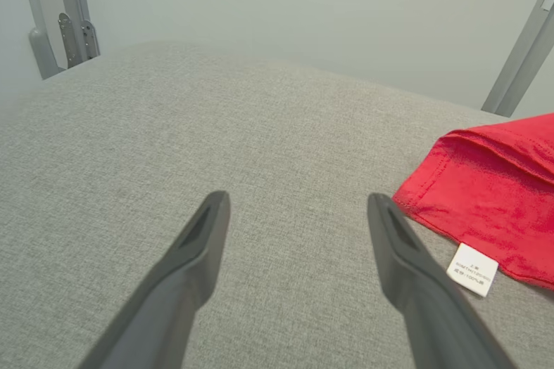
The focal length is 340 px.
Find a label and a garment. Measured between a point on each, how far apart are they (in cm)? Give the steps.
Label: pixel (472, 268), depth ≈ 22.0 cm
Garment: pixel (542, 189), depth ≈ 24.5 cm
Gap in the image plane ≈ 8.3 cm
Depth gap = 24.5 − 22.0 = 2.5 cm
Straight-line distance = √(gap in the image plane² + depth gap²) = √(8.3² + 2.5²) = 8.7 cm
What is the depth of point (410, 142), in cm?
33.0
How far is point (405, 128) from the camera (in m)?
0.353
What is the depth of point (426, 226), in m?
0.246
